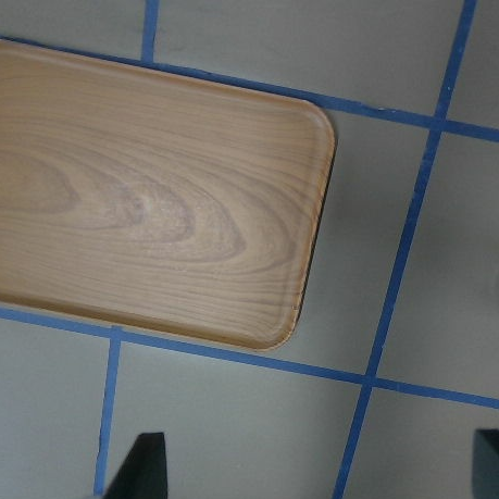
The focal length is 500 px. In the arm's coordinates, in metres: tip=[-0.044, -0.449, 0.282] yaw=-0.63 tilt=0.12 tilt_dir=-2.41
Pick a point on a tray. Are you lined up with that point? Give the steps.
Tray: at (135, 196)
Spot straight below the gripper: (300, 252)
Offset right in the picture ≈ -0.143 m
Offset up in the picture ≈ 0.053 m
Picture right, in the arm's axes = (cos(yaw), sin(yaw)) = (cos(-0.63), sin(-0.63)) = (0.808, -0.589)
Picture up, in the arm's axes = (-sin(yaw), cos(yaw)) = (0.589, 0.808)
Move = offset right × picture right + offset up × picture up = -0.143 × (0.808, -0.589) + 0.053 × (0.589, 0.808) = (-0.084, 0.127) m
Target = tip + move = (-0.044, -0.449) + (-0.084, 0.127) = (-0.128, -0.322) m
Length of the move = √((-0.084)² + 0.127²) = 0.152 m
Lined up (within 0.02 m)? 0.152 ≥ 0.02, so no
